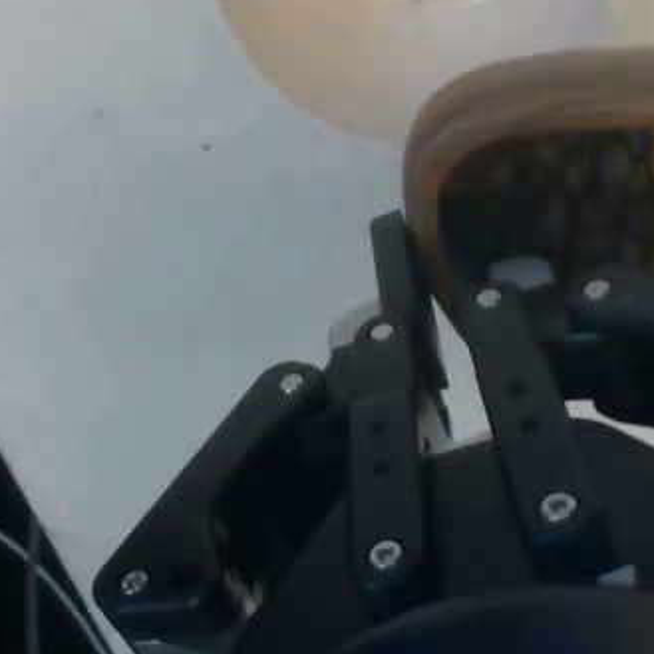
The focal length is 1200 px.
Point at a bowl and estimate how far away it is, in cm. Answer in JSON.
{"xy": [408, 18], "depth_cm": 40.5}
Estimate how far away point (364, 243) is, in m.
0.494
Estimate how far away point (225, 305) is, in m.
0.542
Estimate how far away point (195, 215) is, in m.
0.507
